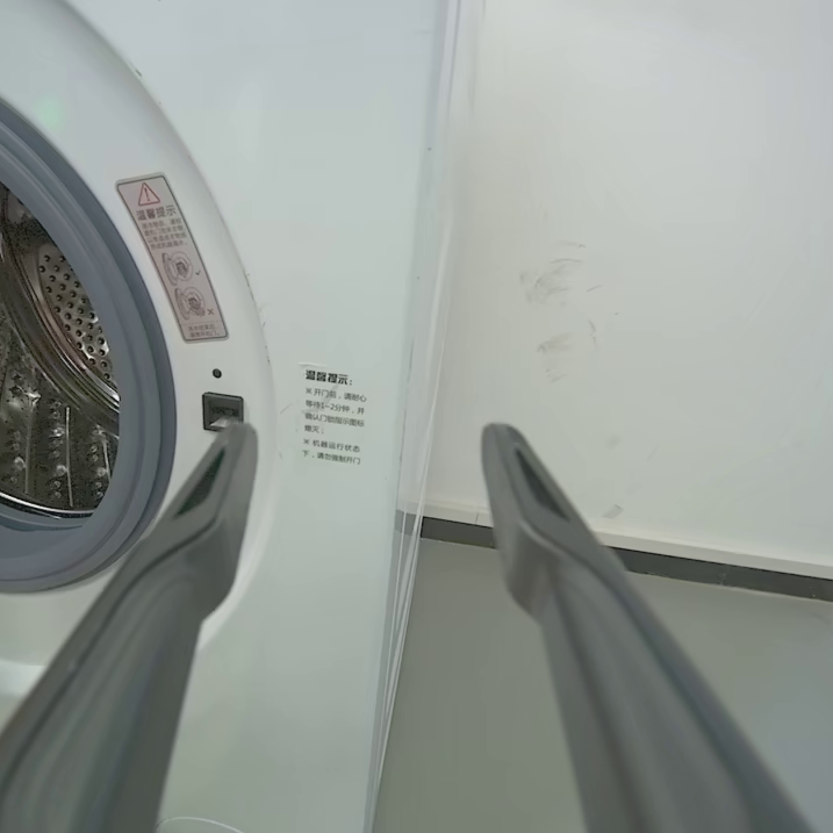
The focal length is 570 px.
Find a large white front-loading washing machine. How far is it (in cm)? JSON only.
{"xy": [62, 218], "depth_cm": 28.2}
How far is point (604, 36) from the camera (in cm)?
69.1
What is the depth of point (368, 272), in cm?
24.7
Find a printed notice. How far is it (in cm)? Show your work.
Position in the image: (144, 192)
Opposite edges: (139, 178), (212, 339)
Apparent size = sqrt((212 - 139)**2 + (339 - 178)**2) = 177 px
Real size ~ 8.3 cm
Distance from the camera = focal length * real size / apparent size = 570 * 8.3 / 177 = 26.7 cm
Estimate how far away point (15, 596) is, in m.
0.412
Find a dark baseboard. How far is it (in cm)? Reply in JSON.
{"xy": [438, 529], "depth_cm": 102.0}
